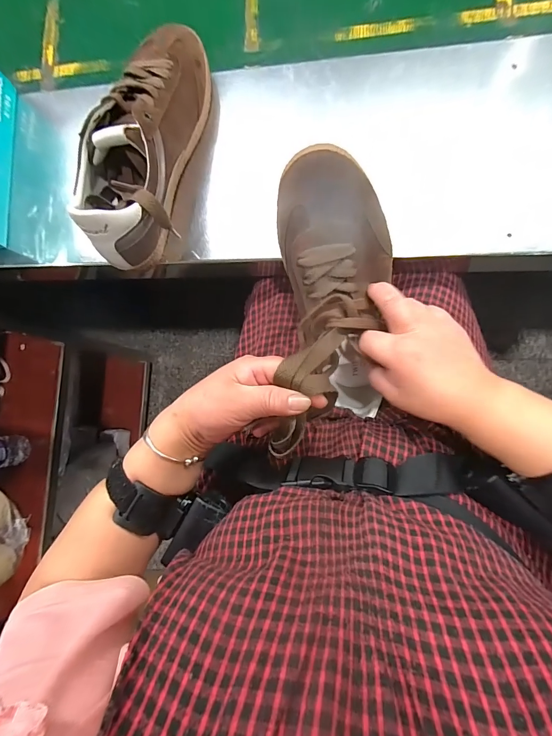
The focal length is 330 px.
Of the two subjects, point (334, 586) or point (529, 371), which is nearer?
point (334, 586)

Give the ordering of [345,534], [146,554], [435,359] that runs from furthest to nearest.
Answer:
[146,554] → [435,359] → [345,534]

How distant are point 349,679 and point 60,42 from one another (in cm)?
75.8

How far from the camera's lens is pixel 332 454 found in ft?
0.99

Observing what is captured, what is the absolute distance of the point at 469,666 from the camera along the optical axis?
0.490 feet

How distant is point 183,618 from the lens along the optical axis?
173mm

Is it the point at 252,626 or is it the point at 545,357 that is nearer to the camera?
the point at 252,626

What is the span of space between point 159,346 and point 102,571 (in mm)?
967

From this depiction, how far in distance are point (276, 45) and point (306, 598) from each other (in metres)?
0.58

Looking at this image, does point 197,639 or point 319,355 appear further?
point 319,355

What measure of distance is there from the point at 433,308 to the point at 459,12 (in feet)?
1.27

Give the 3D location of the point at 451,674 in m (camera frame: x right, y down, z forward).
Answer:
(0.079, 0.138, 0.148)

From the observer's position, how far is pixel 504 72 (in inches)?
13.25

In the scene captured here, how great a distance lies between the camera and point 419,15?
39.2 cm

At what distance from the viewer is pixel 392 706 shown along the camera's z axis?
140mm

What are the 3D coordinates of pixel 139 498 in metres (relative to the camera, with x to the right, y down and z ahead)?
(-0.110, 0.105, 0.265)

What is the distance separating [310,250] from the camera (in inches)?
11.22

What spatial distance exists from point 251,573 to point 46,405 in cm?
72.6

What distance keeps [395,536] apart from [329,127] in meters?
0.41

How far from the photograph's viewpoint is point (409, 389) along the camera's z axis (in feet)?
0.87

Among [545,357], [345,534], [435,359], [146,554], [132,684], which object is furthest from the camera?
[545,357]

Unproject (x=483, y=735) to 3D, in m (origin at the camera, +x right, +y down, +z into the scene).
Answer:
(0.083, 0.147, 0.131)

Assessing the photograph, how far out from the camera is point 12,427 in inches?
28.93
